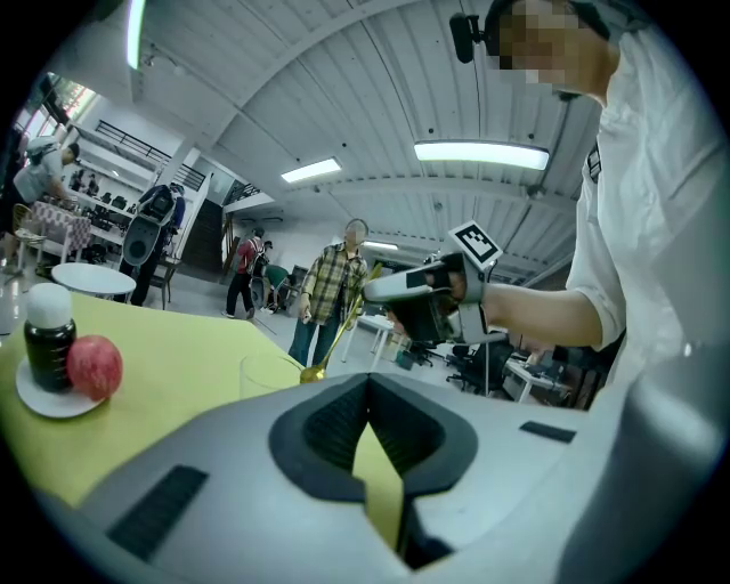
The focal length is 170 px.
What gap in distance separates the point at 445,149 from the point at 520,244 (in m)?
2.262

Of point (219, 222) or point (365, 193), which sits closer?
point (365, 193)

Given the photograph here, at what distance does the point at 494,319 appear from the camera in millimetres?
200

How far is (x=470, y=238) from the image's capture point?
7.87 inches

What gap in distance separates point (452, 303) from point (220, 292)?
409.1 centimetres

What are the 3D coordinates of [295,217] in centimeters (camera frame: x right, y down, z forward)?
(-174.2, -183.2, 393.4)

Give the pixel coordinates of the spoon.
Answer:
(313, 371)

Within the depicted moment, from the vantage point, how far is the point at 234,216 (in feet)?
14.149

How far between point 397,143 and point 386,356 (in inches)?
118.20

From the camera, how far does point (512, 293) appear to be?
0.194 metres

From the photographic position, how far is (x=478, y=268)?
0.594 ft

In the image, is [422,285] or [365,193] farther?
[365,193]

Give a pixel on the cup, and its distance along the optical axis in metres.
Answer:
(269, 375), 0.168 metres

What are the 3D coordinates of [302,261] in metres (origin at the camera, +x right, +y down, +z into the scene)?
(-1.415, -0.648, 3.706)

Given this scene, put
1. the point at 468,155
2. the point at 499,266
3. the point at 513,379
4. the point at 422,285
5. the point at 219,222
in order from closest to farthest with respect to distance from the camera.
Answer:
the point at 422,285, the point at 468,155, the point at 513,379, the point at 499,266, the point at 219,222

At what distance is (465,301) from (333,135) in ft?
7.327

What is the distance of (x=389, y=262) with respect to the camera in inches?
164.10

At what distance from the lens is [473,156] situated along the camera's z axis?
1.005m

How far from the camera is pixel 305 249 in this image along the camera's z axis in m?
3.731
